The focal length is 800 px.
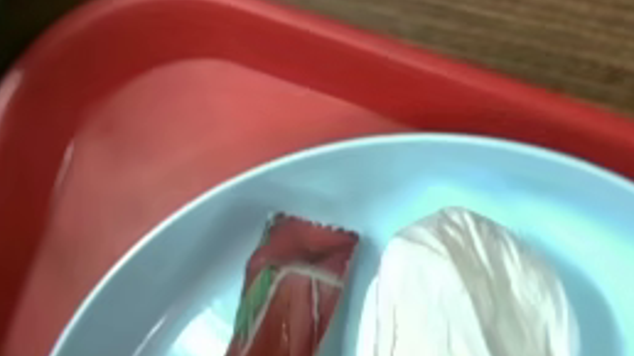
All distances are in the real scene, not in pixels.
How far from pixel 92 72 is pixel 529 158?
107mm

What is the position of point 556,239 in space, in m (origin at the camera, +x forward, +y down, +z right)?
(0.166, 0.013, 0.051)

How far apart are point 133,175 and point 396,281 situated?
0.260 ft

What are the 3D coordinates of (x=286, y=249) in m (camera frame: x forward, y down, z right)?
(0.170, 0.015, -0.006)

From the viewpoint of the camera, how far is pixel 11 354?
0.201 m

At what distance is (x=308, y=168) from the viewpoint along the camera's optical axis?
0.168m

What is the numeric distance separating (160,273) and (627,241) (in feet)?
0.326

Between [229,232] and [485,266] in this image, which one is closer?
[485,266]

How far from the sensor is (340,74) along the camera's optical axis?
18.6cm

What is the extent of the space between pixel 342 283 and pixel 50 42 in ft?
0.291

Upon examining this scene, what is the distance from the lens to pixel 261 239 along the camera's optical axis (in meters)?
0.172

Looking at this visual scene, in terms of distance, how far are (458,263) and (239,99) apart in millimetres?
75

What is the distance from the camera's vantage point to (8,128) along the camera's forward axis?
0.196m

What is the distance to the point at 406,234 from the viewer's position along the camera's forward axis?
151 mm

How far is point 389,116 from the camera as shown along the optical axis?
186mm

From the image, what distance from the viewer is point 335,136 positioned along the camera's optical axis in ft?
0.622

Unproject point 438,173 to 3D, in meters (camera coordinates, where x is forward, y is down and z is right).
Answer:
(0.167, -0.001, 0.026)

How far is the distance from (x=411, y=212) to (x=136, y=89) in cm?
7.7

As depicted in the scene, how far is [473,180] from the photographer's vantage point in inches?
6.54

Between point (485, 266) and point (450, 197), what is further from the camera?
point (450, 197)
